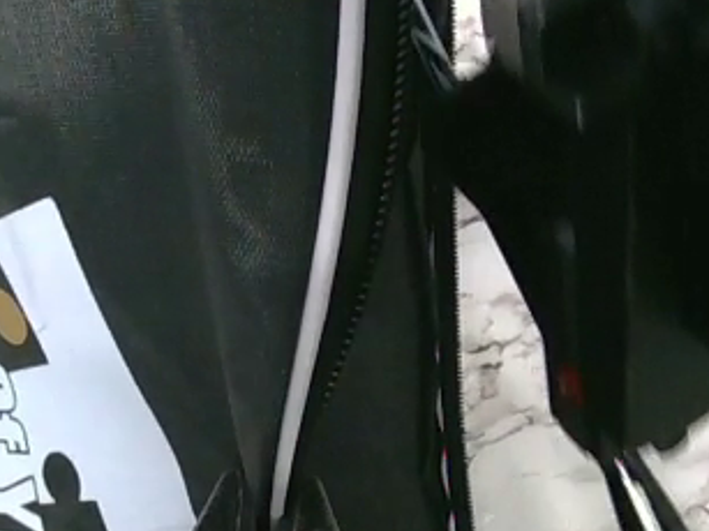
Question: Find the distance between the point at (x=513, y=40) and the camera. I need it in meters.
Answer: About 0.093 m.

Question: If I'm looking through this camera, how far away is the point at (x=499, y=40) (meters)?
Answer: About 0.096 m.

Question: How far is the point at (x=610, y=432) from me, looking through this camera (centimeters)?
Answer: About 13.6 cm.

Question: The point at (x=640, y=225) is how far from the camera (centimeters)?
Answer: About 10.5 cm.

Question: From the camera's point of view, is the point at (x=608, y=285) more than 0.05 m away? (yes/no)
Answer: Yes.

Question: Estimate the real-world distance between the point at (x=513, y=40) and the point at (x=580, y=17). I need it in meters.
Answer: About 0.007 m.

